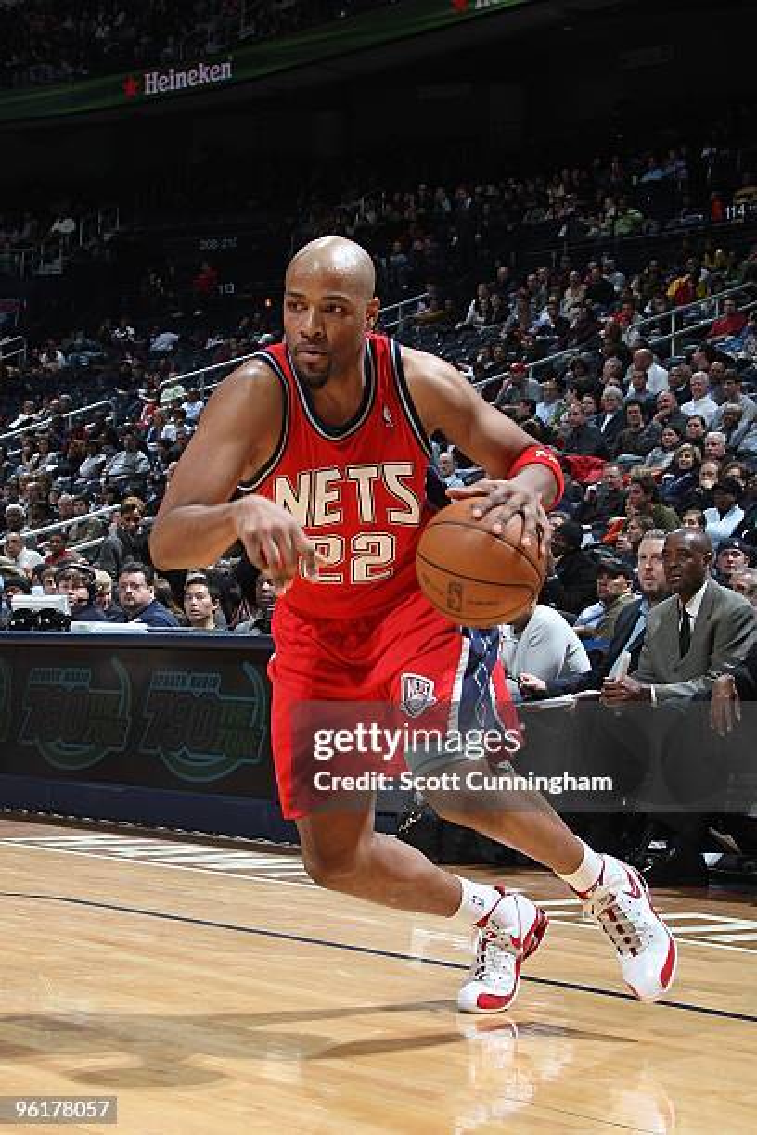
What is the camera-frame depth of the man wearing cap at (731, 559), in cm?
872.7
